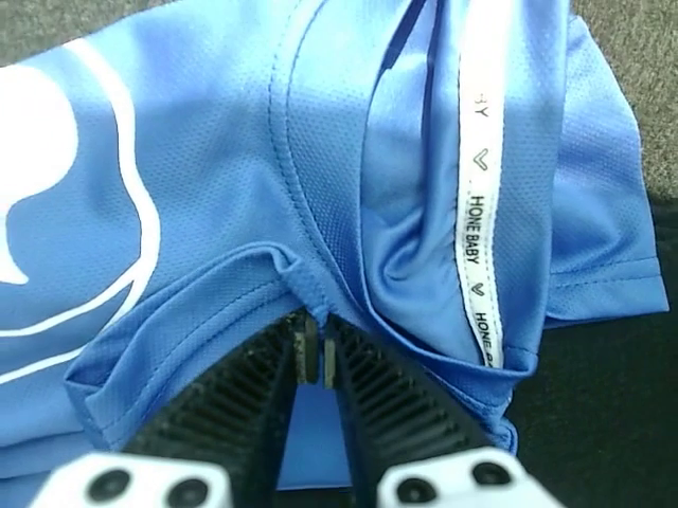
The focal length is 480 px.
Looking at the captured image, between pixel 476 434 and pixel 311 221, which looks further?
pixel 311 221

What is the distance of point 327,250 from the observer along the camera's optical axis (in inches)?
5.34

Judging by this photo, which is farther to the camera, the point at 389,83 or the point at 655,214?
the point at 655,214

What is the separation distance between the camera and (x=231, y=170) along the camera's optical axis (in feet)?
0.429

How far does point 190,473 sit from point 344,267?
0.072m

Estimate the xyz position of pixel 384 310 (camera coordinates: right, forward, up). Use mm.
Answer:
(14, 137, -18)

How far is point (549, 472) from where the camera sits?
191 millimetres

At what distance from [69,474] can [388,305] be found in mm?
85

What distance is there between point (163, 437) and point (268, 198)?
6.8 centimetres

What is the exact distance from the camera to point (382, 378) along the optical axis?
0.105 m

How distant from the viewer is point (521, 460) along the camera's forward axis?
190 millimetres

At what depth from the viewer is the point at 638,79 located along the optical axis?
169 millimetres

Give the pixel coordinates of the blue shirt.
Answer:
[266, 191]

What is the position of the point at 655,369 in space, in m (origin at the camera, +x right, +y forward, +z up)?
(0.124, 0.185, -0.047)

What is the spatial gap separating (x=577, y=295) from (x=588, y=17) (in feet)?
0.312

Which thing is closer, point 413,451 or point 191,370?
point 413,451

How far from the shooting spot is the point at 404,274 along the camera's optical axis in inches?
5.39

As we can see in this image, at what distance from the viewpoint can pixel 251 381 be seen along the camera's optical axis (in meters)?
0.102
